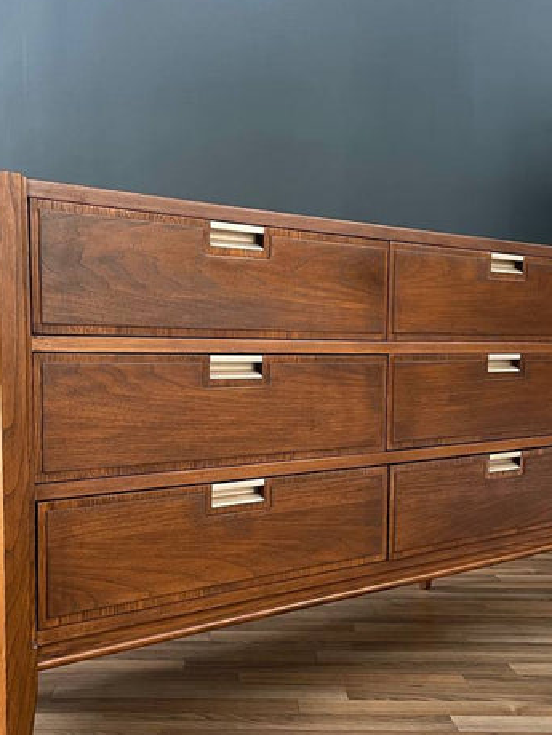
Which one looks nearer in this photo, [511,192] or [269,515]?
[269,515]

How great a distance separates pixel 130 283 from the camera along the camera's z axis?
3.98 ft

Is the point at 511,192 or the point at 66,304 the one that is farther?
the point at 511,192

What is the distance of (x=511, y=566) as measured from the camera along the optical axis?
8.12 ft

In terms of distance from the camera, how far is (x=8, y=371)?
1.09 meters

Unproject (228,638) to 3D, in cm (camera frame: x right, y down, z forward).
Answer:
(-9, 50, 184)

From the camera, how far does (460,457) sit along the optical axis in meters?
1.68

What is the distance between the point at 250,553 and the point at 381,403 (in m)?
0.33

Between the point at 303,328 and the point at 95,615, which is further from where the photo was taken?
the point at 303,328

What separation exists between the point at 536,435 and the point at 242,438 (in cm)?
71

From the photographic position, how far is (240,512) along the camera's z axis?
1354 millimetres

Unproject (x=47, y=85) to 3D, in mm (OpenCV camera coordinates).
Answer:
(-600, -736, 2683)

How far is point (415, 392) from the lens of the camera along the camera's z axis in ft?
5.23

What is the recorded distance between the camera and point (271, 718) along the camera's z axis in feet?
4.72

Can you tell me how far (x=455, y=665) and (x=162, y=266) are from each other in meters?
0.90

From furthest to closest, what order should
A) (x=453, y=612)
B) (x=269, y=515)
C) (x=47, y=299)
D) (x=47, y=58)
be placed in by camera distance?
(x=47, y=58), (x=453, y=612), (x=269, y=515), (x=47, y=299)

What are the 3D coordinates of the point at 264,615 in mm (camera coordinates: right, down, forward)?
(-16, 349, 1394)

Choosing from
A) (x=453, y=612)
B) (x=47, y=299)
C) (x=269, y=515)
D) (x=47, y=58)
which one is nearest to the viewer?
(x=47, y=299)

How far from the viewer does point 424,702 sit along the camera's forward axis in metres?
1.52

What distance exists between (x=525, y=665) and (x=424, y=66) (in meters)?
1.68

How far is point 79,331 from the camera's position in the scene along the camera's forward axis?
116cm

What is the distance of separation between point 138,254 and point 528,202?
1.82 m

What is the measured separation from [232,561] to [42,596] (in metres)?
0.30
